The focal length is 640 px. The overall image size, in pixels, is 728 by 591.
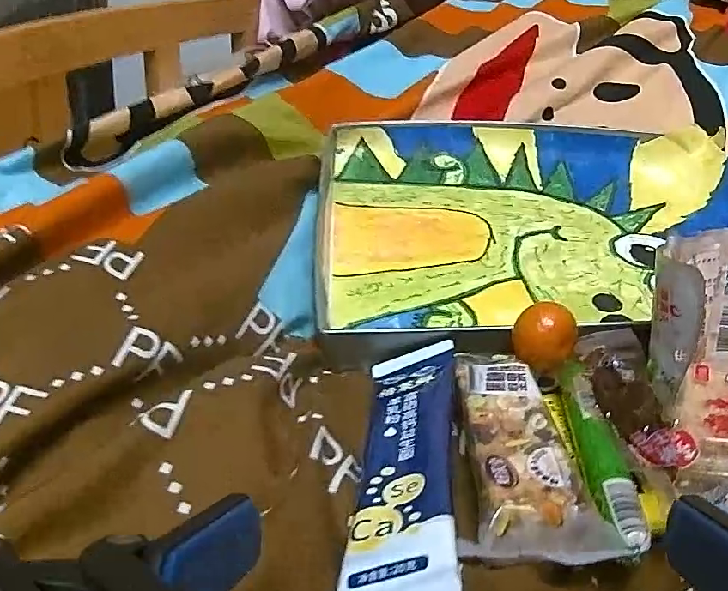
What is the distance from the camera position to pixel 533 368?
0.993 ft

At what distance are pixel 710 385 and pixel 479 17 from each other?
54.7 cm

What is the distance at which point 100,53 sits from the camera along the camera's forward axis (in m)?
0.584

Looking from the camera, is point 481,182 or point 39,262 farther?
point 481,182

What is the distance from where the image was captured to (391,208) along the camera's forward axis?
478mm

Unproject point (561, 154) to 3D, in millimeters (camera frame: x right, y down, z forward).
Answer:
(168, -125, 524)

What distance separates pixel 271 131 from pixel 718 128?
0.394 metres

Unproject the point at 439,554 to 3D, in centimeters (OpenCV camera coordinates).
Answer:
(2.2, 8.1, 18.7)

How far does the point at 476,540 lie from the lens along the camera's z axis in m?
0.208

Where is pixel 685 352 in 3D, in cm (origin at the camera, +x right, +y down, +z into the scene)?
(14.7, 2.5, 26.4)

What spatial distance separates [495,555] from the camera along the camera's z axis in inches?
7.68

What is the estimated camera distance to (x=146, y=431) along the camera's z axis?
0.243 meters

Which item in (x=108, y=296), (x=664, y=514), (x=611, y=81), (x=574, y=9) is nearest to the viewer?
(x=664, y=514)

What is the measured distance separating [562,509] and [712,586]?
0.105m

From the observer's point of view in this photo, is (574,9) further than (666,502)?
Yes

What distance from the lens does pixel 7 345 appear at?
251 millimetres

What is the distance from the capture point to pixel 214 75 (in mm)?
596

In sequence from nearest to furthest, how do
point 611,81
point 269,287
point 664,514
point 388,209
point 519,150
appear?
point 664,514 < point 269,287 < point 388,209 < point 519,150 < point 611,81

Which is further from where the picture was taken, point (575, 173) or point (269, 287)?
point (575, 173)

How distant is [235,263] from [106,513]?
167 millimetres

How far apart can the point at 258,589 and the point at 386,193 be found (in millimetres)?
357

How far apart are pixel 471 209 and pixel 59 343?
320 millimetres

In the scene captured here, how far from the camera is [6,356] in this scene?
9.72 inches
